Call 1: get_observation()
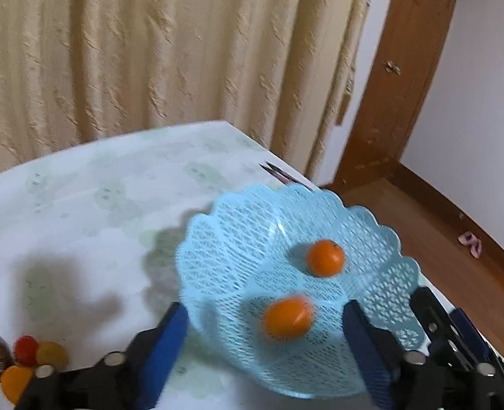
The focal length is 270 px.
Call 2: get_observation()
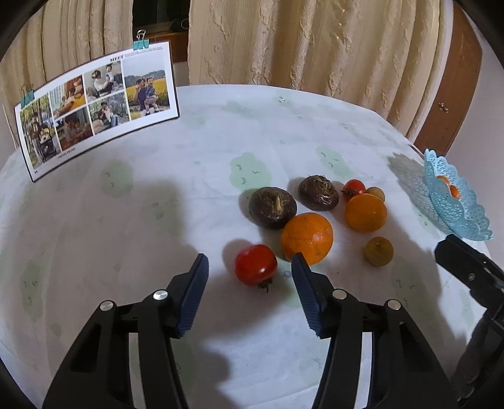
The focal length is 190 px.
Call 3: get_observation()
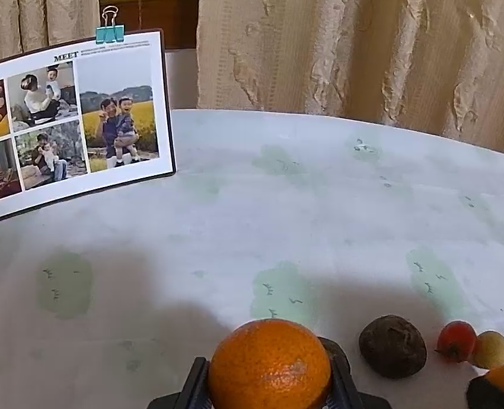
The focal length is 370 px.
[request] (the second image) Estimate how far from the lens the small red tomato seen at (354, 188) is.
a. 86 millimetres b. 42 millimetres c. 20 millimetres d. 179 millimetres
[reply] d
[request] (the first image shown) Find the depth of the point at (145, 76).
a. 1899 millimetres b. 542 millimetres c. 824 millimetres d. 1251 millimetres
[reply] b
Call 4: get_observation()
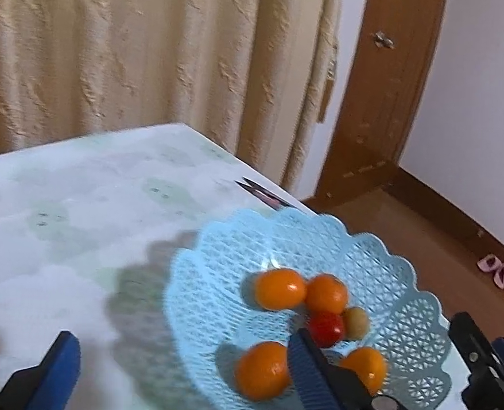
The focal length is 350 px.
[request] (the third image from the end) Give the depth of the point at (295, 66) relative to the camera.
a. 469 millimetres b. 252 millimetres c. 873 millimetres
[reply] a
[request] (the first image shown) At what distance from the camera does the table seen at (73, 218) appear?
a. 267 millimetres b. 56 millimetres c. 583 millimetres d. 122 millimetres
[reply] a
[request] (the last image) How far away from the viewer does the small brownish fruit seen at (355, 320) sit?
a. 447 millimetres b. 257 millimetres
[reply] b
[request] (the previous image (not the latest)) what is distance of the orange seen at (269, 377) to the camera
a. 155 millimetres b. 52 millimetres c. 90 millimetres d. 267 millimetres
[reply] c
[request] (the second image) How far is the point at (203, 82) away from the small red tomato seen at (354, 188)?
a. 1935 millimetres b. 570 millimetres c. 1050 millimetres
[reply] b
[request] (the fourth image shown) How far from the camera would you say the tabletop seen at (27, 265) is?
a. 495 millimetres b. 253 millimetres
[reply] b
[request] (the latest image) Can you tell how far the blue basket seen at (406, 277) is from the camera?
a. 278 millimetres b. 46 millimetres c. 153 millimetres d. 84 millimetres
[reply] a
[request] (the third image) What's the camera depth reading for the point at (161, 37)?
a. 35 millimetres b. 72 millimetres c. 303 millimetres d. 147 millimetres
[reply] c
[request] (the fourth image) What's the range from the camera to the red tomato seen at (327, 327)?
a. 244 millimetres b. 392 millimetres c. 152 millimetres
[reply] a
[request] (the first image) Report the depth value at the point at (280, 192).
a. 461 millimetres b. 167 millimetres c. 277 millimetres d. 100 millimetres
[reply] c
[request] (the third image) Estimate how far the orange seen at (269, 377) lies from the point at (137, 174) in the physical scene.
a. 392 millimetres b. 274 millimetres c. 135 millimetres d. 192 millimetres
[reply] b
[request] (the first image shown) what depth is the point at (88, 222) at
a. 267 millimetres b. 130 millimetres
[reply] a
